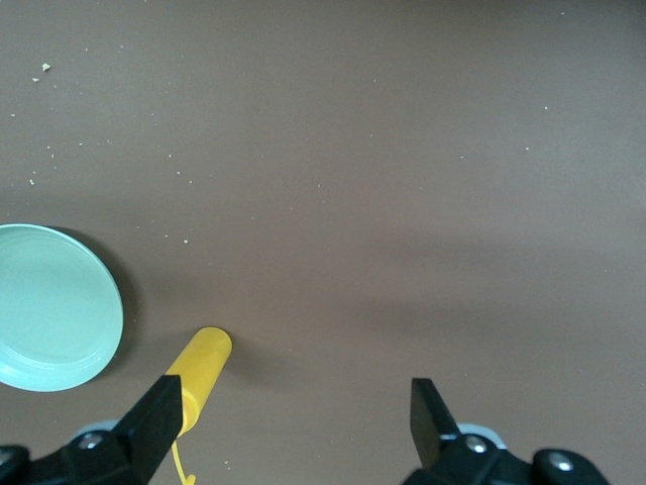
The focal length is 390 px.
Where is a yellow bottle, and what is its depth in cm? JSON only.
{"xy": [199, 372], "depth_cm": 37.5}
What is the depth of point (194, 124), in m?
0.42
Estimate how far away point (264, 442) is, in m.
0.50
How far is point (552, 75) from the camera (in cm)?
41.0
